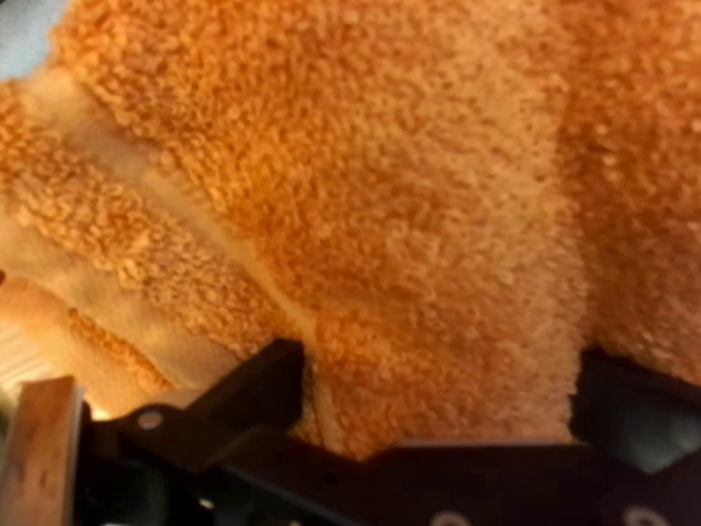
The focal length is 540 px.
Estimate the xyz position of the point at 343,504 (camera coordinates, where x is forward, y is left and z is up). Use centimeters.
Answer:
(7.4, 0.1, -3.3)

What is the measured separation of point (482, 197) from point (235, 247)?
0.057 metres

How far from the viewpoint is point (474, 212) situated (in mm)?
114

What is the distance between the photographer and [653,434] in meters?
0.114

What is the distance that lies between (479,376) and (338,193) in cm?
5.4

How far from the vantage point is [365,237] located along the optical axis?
0.116 meters

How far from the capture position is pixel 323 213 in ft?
0.382

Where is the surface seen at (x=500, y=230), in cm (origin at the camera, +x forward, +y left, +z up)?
(11.5, -3.2, 0.7)

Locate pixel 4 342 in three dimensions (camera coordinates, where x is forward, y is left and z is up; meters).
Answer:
(0.269, 0.178, -0.041)

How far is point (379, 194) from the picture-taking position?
114 mm

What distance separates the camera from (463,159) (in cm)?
11.1

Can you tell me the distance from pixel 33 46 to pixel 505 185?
0.773m

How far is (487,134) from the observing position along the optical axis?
0.362 ft

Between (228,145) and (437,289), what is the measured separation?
0.056 m

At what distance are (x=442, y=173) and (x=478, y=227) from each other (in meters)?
0.014

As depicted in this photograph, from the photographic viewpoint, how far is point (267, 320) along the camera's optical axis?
130 millimetres

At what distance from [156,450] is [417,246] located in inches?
2.54

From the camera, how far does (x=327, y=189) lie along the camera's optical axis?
11.4 cm
